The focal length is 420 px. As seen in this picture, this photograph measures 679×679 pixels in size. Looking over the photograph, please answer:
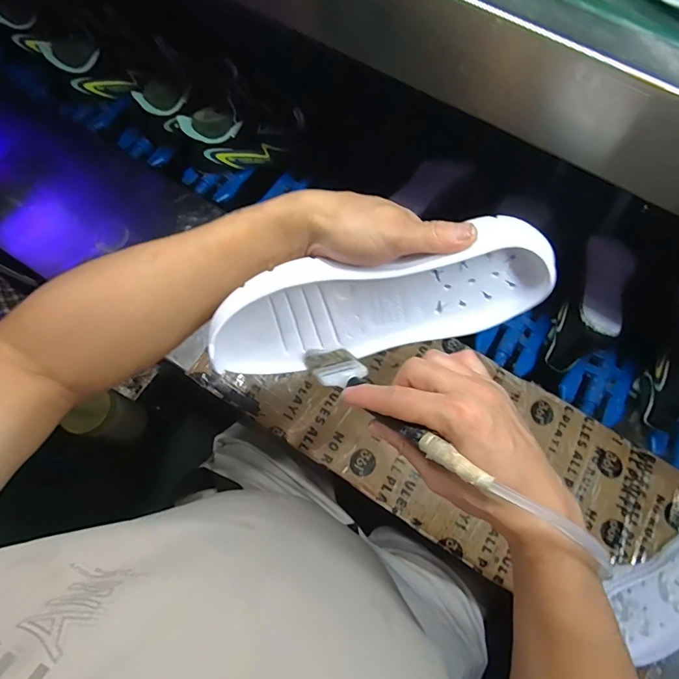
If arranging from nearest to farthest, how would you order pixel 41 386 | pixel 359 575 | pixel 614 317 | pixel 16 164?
1. pixel 41 386
2. pixel 359 575
3. pixel 614 317
4. pixel 16 164

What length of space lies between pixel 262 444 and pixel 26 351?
428 mm

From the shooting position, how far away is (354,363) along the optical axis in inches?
14.03

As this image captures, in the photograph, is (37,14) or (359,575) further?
(37,14)

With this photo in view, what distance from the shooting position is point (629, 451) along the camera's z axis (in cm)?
57.7

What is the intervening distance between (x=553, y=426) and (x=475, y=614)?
0.930 feet

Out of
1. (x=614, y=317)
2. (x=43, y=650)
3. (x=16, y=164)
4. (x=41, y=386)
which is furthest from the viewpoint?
(x=16, y=164)

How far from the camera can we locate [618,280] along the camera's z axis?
2.073 ft

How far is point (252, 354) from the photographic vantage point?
1.147 ft

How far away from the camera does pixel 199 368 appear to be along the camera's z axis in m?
0.583

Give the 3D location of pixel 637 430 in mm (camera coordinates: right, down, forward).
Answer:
(501, 154, 714)

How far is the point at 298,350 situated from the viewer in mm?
368

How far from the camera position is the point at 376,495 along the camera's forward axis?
53.6 centimetres

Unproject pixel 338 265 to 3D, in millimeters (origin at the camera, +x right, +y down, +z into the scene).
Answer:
(-1, -57, 326)

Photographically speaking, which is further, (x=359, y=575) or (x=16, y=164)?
(x=16, y=164)

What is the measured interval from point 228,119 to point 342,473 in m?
0.554

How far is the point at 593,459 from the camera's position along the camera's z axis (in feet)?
1.860

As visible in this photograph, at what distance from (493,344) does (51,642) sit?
1.985 ft

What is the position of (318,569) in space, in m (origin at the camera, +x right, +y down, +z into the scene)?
(-0.016, 0.173, 0.320)

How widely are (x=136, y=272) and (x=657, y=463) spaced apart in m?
0.677

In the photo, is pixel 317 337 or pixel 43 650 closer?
pixel 43 650

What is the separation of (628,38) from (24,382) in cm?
46.3

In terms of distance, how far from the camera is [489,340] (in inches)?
25.74
